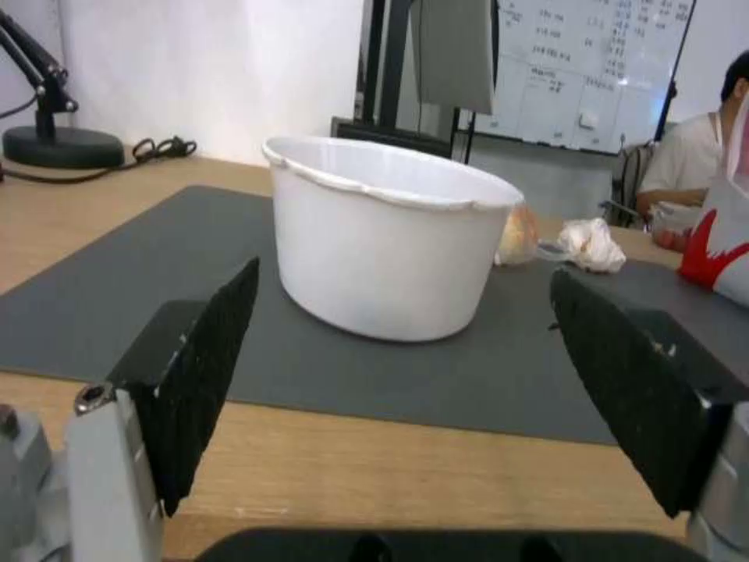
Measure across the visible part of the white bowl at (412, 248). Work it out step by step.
True size: about 17.1 cm
Endpoints: (274, 214), (490, 268)
Size in pixels = sqrt((490 - 274)^2 + (268 - 214)^2) = 223 px
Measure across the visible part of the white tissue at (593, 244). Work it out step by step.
True size: about 6.1 cm
Endpoints: (573, 261), (609, 232)
Size in pixels = sqrt((609 - 573)^2 + (261 - 232)^2) = 46 px
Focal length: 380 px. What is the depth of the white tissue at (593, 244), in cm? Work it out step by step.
Distance from the camera = focal length * true size / size in pixels = 380 * 6.1 / 46 = 50.4 cm
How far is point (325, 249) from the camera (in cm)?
26.2
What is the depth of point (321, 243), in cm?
26.2
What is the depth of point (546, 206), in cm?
318.9
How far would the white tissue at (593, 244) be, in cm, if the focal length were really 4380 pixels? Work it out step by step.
Distance from the camera = focal length * true size / size in pixels = 4380 * 6.1 / 46 = 580.8 cm
